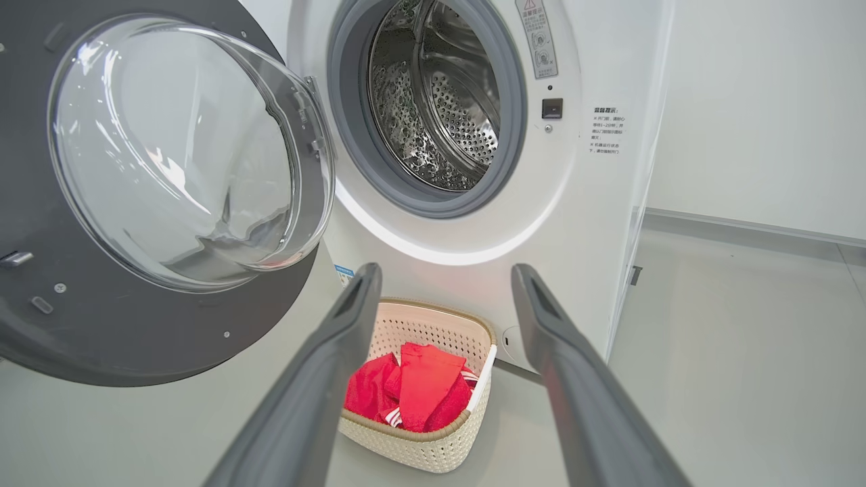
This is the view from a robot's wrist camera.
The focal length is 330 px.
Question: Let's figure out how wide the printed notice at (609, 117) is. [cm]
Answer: about 3 cm

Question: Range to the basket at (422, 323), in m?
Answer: about 0.59 m

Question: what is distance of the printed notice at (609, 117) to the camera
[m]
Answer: about 0.31 m

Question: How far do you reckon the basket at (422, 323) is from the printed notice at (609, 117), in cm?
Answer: about 41 cm

